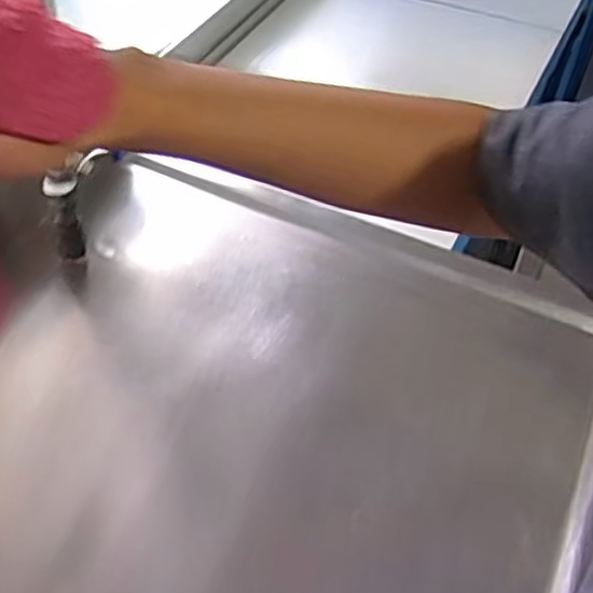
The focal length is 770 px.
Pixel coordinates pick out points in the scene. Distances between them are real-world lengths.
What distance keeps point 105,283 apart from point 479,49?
2.535 feet

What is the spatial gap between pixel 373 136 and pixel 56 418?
417 millimetres

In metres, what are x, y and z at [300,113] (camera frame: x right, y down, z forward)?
(0.001, -0.088, 0.366)

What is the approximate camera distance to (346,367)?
70.7 centimetres

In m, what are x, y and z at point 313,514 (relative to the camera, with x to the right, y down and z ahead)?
(0.011, 0.169, 0.618)

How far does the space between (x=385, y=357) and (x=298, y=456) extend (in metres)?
0.131

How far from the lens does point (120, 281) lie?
75.8cm

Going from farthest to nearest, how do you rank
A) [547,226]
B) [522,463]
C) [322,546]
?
[522,463]
[322,546]
[547,226]

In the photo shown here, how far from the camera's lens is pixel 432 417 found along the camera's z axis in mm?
689

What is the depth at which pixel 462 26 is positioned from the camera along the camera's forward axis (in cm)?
119.8

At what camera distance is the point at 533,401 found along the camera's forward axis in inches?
27.53

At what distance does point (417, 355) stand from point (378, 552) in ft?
0.623

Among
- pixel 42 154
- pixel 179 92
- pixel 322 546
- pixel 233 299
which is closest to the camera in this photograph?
pixel 42 154

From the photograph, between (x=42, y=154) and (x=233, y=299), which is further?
(x=233, y=299)

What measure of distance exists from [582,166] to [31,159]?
23.5 centimetres

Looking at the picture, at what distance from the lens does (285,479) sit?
0.631 meters

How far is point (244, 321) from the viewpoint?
727 millimetres

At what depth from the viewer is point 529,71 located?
4.156ft

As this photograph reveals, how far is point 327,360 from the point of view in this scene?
70.9 cm

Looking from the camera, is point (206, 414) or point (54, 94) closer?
point (54, 94)

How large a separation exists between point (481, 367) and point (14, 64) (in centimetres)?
54.2

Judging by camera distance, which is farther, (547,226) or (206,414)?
(206,414)

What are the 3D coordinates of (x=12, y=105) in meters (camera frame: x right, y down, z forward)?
(-0.105, -0.070, 0.269)
